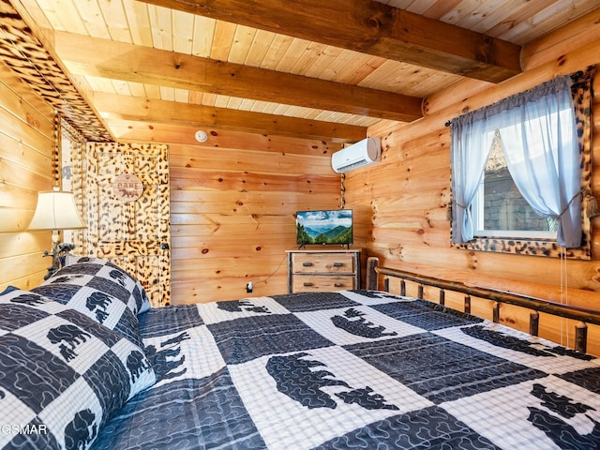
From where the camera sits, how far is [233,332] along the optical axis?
1.38 meters

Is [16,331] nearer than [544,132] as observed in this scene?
Yes

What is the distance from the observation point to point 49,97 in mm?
2160

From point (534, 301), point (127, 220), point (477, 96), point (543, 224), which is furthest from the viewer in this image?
point (127, 220)

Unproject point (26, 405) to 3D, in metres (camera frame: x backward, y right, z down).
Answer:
(-0.60, -0.52, 0.34)

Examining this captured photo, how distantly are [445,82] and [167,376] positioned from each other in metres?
2.92

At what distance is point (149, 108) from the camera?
2934 millimetres

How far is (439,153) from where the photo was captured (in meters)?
2.82

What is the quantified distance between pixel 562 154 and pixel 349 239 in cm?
205

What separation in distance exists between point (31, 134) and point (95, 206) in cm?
122

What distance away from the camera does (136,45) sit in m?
2.05

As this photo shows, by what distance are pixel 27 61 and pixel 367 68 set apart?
2.16m

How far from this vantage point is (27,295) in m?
0.95

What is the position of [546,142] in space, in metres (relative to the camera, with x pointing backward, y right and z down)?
(-1.93, 1.51, -0.50)

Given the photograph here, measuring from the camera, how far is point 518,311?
7.19 feet

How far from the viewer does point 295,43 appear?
2.08m

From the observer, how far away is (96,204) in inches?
125

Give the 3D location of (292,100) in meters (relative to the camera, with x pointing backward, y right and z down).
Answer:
(-2.57, -0.07, -1.01)

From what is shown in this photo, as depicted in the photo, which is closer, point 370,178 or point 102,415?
point 102,415

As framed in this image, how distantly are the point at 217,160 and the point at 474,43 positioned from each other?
2.75 metres

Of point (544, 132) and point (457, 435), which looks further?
point (544, 132)

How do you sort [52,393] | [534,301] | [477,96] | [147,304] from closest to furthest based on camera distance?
[52,393] < [534,301] < [147,304] < [477,96]

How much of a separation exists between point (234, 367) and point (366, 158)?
2.87 m
